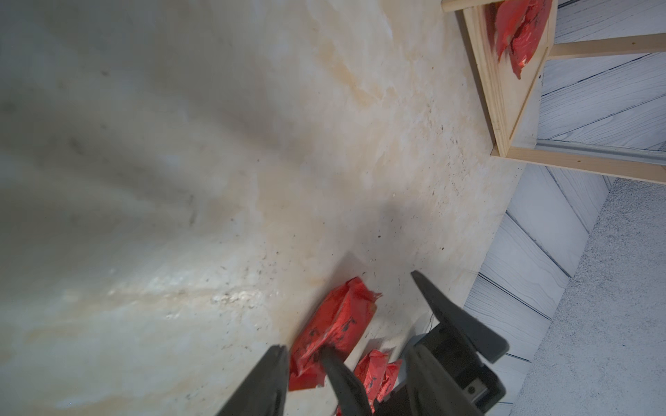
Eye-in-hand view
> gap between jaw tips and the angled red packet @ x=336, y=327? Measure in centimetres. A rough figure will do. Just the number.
9
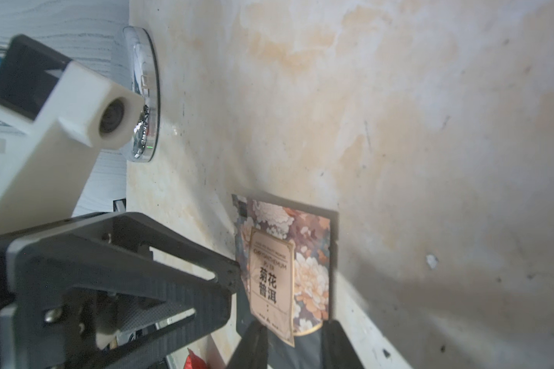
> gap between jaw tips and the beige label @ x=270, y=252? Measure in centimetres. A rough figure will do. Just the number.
6
